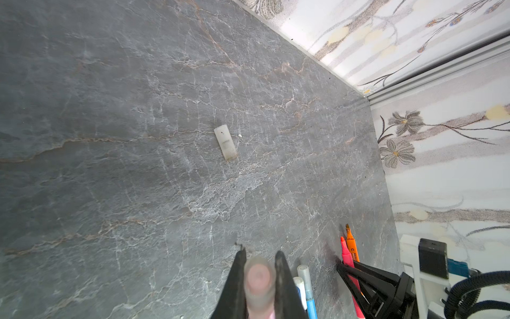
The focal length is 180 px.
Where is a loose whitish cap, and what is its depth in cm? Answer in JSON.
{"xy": [226, 142], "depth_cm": 19.3}
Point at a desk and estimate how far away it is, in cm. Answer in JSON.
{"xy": [111, 166], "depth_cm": 13.3}
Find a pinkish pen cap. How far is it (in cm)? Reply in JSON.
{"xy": [259, 279], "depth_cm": 7.1}
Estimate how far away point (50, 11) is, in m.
0.127
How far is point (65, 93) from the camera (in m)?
0.124
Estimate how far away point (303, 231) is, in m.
0.265
